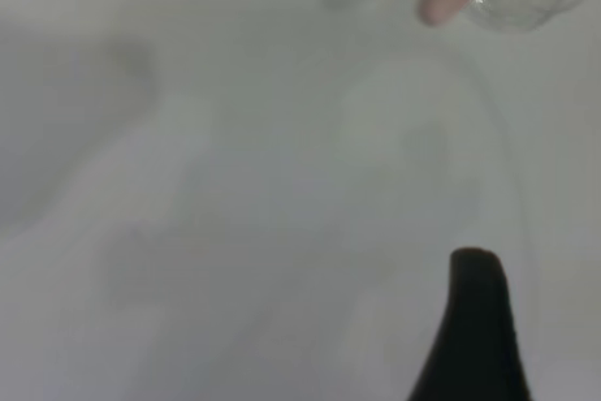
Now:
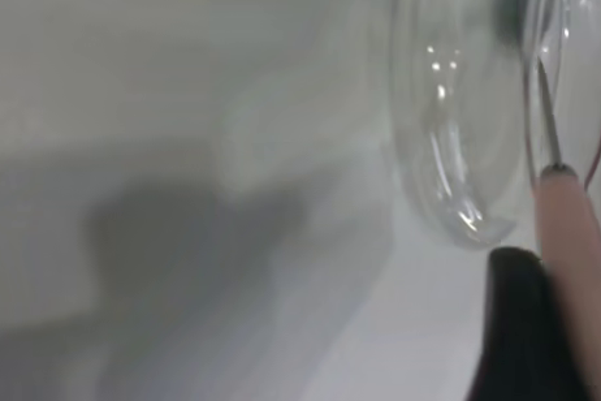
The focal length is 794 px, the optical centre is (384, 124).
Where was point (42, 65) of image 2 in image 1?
out of view
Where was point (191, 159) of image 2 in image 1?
out of view
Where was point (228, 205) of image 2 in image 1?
out of view
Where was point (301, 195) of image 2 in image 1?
out of view
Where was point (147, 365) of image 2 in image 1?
out of view
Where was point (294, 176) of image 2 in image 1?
out of view
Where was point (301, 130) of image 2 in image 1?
out of view
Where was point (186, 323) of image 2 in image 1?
out of view
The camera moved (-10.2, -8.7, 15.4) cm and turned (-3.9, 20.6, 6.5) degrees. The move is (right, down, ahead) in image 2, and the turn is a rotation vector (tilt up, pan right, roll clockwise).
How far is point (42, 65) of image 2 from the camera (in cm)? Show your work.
Same point in image 1: out of view, so can't triangulate
Depth ≈ 8.6 cm
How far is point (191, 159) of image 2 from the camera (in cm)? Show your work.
Same point in image 1: out of view, so can't triangulate
Depth ≈ 10.8 cm
